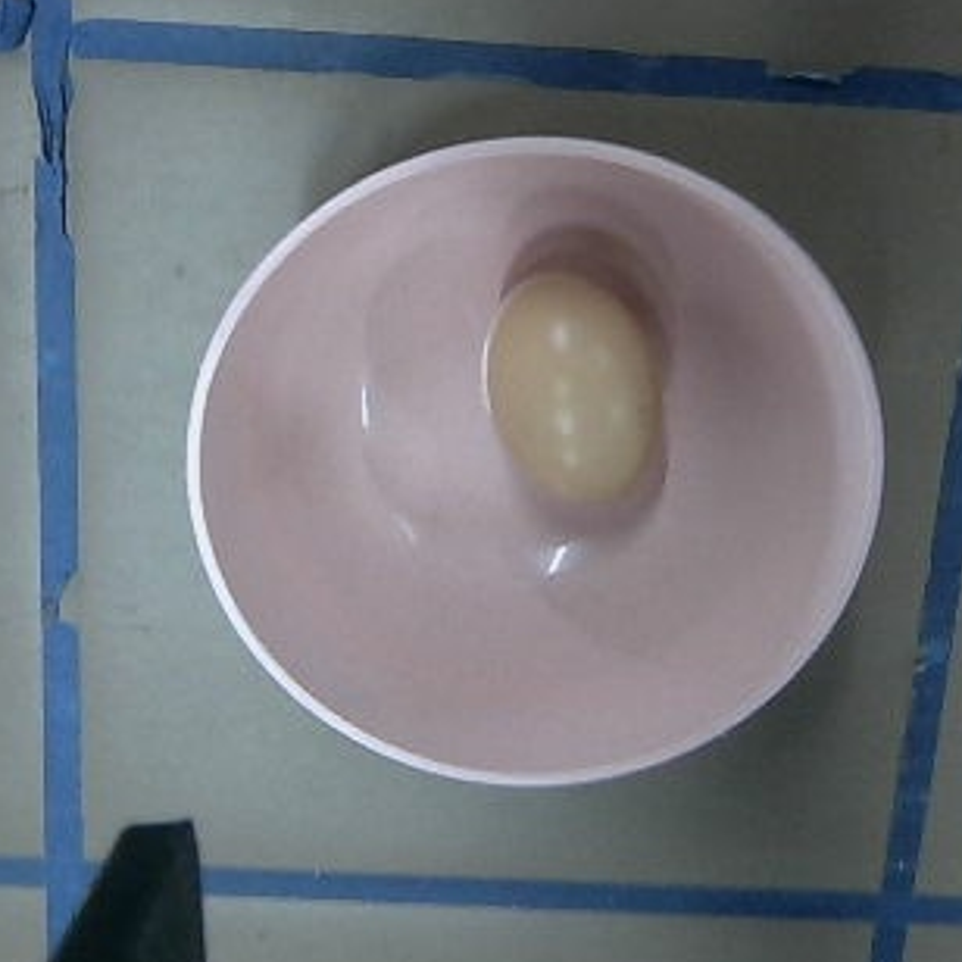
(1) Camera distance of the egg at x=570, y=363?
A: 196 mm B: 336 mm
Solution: B: 336 mm
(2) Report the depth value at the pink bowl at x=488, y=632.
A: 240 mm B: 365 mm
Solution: B: 365 mm
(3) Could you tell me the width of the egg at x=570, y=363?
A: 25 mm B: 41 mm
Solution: B: 41 mm
